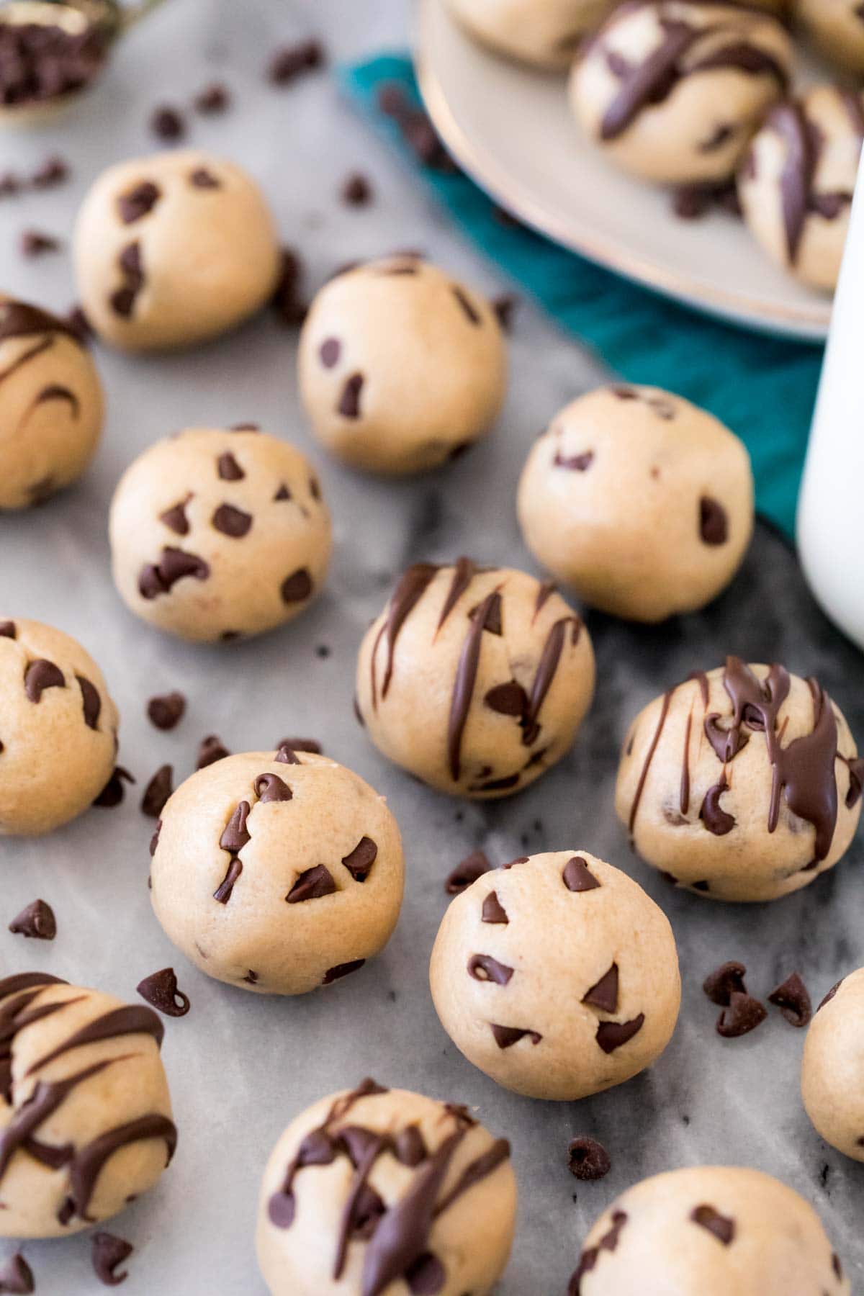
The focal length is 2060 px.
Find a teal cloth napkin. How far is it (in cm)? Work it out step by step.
Pixel: (636, 319)
Opposite edges: (341, 78), (803, 451)
Size in the image = √((803 - 341)² + (451 - 78)²) = 594 px
Actual size ≈ 10.5 cm
Distance = focal length · actual size / size in the image = 2060 · 10.5 / 594 = 36.4 cm
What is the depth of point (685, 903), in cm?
29.9
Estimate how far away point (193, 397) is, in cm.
35.9
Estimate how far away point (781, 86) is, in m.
0.360
